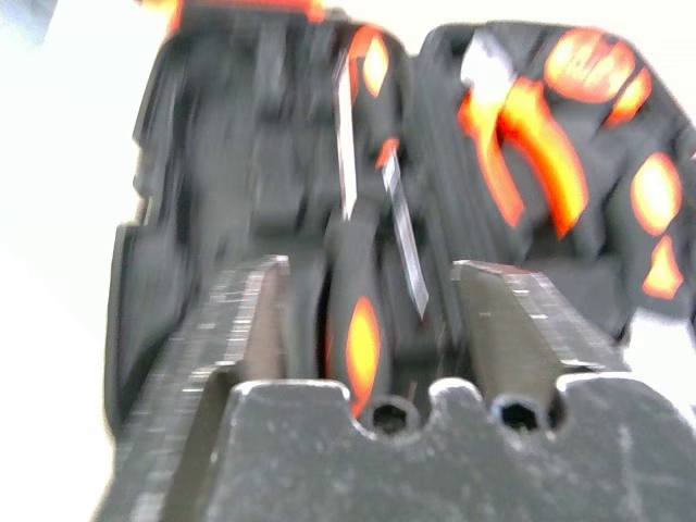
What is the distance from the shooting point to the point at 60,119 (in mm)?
233

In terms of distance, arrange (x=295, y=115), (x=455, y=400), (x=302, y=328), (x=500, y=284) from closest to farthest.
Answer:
(x=455, y=400) → (x=500, y=284) → (x=302, y=328) → (x=295, y=115)

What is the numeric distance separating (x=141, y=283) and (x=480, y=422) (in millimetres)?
148

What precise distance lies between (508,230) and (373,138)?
0.080 meters

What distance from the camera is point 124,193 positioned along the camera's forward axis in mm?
211

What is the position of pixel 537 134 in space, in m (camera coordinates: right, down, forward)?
(0.097, -0.062, 0.209)

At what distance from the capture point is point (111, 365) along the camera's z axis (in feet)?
0.494

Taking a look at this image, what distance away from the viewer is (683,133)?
0.219 m

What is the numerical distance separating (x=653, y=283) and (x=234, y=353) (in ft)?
0.605

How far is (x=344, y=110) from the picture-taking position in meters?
0.225

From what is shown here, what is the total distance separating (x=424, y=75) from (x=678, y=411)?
8.31 inches

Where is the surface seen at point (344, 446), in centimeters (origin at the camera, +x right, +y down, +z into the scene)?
(0.0, 2.2, 5.1)

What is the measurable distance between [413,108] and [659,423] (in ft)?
0.646

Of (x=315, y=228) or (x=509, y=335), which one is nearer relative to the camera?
(x=509, y=335)

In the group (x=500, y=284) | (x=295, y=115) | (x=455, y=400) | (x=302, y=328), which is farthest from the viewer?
(x=295, y=115)

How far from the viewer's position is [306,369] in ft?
0.505

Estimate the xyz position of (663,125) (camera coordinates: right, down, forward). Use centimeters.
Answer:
(17.1, -7.1, 22.3)

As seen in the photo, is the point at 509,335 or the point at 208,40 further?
the point at 208,40

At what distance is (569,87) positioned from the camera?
22.9 centimetres

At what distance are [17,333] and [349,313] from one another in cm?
13.8

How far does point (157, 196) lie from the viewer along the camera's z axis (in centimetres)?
18.6

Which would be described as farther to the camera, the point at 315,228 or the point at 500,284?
the point at 315,228

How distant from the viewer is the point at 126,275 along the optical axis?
0.544ft
